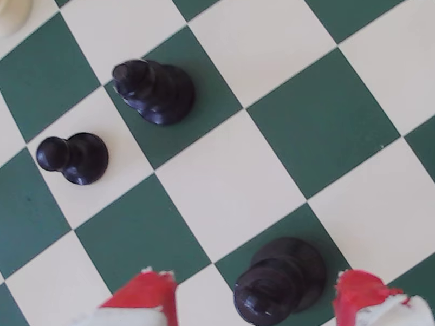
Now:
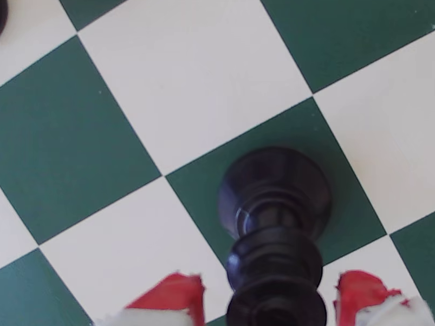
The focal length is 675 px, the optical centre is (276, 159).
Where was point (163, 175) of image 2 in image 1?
[212, 263]
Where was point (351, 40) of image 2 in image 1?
[328, 162]
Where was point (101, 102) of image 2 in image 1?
[171, 216]
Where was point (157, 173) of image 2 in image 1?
[209, 261]
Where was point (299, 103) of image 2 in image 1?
[299, 207]
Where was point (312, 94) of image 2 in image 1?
[306, 200]
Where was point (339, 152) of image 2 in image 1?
[329, 238]
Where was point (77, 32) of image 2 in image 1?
[154, 171]
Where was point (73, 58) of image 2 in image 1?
[152, 188]
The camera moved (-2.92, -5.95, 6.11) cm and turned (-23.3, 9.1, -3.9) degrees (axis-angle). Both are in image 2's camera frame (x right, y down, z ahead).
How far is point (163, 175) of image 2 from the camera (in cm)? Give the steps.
Same point in image 1: (212, 263)
Lens distortion: small
Corrected for the turn = (212, 263) rotated by (23.3, -9.1, 3.9) degrees = (99, -26)
Shift in y = -26 - 175 = -201 px
Pixels from centre = -26 - 159 = -185 px
Depth = (focal length * move down - pixels from centre * move ahead) / shift = (675 * (-5.95) - (-185) * 6.11) / (-201) = (-4016.25 - (-1130.35)) / (-201) = -2885.9 / (-201) = 14.4 cm
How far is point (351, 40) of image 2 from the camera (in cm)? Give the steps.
Same point in image 1: (328, 162)
Lens distortion: small
Corrected for the turn = (328, 162) rotated by (23.3, -9.1, 3.9) degrees = (229, -128)
Shift in y = -128 - 40 = -168 px
Pixels from centre = -128 - 159 = -287 px
Depth = (focal length * move down - pixels from centre * move ahead) / shift = (675 * (-5.95) - (-287) * 6.11) / (-168) = (-4016.25 - (-1753.57)) / (-168) = -2262.68 / (-168) = 13.5 cm
